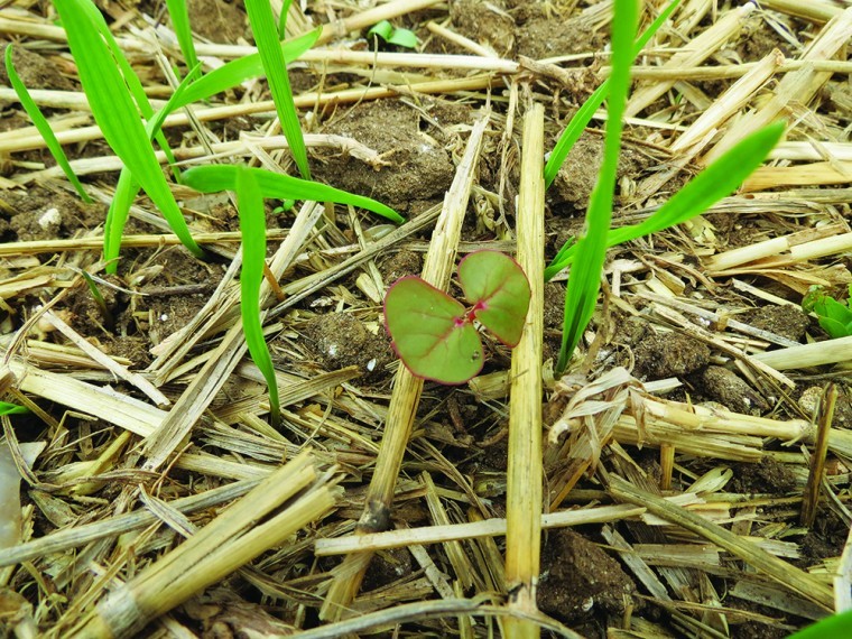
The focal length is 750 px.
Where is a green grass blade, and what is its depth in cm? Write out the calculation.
Pixel: (255, 280)
Endpoints: (243, 168), (275, 424)
Span in the image = √((275 - 243)² + (424 - 168)²) = 258 px
Physical span ≈ 3.9 cm
Depth = focal length × physical span / span in the image = 750 × 3.9 / 258 = 11.3 cm
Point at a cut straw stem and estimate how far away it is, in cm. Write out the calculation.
Pixel: (405, 385)
Endpoints: (337, 618), (485, 111)
Span in the image = √((485 - 337)² + (618 - 111)²) = 528 px
Physical span ≈ 9.2 cm
Depth = focal length × physical span / span in the image = 750 × 9.2 / 528 = 13.1 cm
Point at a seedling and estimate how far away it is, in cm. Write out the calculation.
Pixel: (450, 321)
Endpoints: (396, 351), (526, 278)
Span in the image = √((526 - 396)² + (351 - 278)²) = 149 px
Physical span ≈ 2.6 cm
Depth = focal length × physical span / span in the image = 750 × 2.6 / 149 = 13.1 cm
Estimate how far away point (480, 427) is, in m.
0.14
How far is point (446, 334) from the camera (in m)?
0.13
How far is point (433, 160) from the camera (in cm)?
16.1
